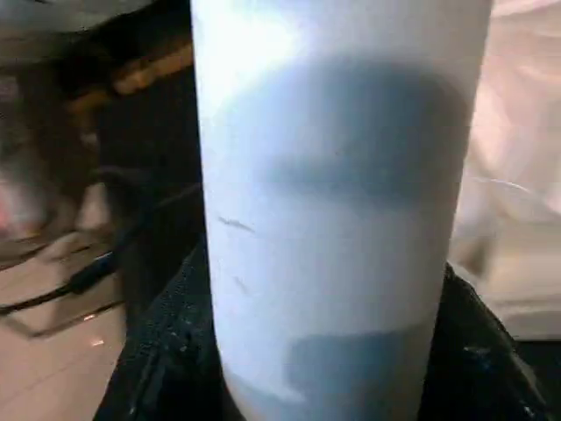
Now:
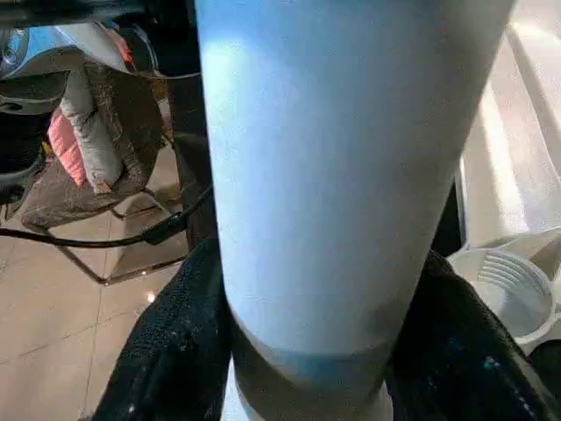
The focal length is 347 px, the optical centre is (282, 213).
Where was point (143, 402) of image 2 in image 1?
on the gripper
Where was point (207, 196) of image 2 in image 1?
[140, 230]
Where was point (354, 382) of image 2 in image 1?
out of view
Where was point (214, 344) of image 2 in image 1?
on the gripper
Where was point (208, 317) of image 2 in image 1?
on the gripper
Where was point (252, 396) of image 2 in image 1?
out of view
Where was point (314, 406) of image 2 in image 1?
out of view
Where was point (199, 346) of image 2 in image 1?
on the gripper
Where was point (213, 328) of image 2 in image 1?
on the gripper
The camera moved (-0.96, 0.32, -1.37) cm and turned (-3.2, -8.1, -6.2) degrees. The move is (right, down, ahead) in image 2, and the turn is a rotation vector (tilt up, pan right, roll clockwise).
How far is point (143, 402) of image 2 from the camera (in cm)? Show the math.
Same point in image 1: it moves with the camera, so can't triangulate
Estimated depth ≈ 5.3 cm
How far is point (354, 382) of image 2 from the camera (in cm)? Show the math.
Same point in image 1: out of view, so can't triangulate
Estimated depth ≈ 7.5 cm
